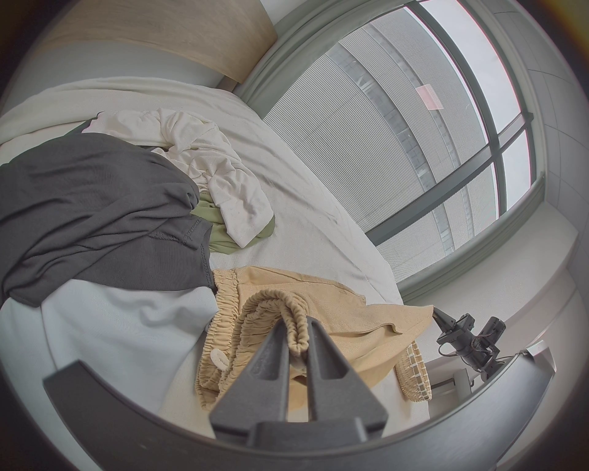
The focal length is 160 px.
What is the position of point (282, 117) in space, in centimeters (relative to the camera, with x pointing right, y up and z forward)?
(-7.8, 82.3, 95.1)

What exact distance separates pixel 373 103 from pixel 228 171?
1190mm

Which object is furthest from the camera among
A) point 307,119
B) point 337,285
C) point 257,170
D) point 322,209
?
point 307,119

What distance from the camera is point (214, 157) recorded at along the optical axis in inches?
8.92

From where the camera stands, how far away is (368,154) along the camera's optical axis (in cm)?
104.6

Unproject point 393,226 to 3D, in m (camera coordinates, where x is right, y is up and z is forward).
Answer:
(0.880, 0.081, 1.261)

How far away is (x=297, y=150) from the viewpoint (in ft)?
3.548

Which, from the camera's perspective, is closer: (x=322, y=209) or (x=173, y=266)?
(x=173, y=266)

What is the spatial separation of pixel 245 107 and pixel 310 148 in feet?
1.735

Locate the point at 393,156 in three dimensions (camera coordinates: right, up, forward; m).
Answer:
(0.768, 0.611, 1.021)

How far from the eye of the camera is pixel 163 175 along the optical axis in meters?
0.144

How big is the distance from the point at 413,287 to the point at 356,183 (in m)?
1.347

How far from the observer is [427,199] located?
1103 millimetres

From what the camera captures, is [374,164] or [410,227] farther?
[410,227]

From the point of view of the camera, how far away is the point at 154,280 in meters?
0.109

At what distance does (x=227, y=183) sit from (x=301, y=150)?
1.012 m

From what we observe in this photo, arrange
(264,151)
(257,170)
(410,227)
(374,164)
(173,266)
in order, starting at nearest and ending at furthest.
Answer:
(173,266) → (257,170) → (264,151) → (374,164) → (410,227)

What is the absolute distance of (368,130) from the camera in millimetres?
944

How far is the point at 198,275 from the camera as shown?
0.474 ft

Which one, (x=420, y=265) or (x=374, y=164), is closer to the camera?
(x=374, y=164)

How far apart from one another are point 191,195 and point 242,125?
53.4 cm

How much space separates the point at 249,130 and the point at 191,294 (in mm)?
660

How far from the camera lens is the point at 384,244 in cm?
140.8
